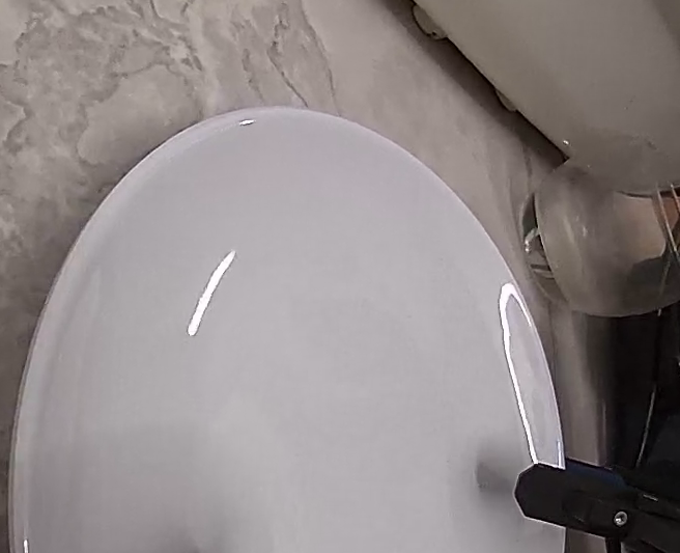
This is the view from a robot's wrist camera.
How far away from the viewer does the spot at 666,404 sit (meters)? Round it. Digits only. 0.40
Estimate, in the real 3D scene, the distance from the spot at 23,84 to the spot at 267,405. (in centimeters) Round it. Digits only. 11
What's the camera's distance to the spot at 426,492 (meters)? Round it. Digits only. 0.19
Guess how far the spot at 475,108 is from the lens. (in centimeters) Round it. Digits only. 38
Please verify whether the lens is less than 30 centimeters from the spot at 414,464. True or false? True
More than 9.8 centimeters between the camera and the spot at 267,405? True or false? True
